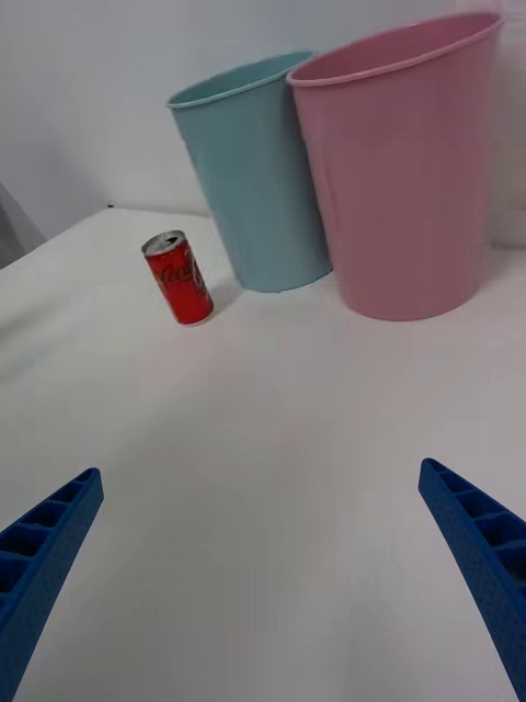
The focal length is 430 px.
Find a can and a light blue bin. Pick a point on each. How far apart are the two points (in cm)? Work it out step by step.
Can: at (172, 261), depth ≈ 46.9 cm
Light blue bin: at (246, 143), depth ≈ 41.5 cm
Offset in the image plane ≈ 13.2 cm
Depth offset = 46.9 − 41.5 = 5.4 cm
Straight-line distance = √(offset in the image plane² + depth offset²) = √(13.2² + 5.4²) = 14.3 cm
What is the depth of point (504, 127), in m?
0.405
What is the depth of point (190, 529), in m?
0.316
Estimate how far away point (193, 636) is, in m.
0.260
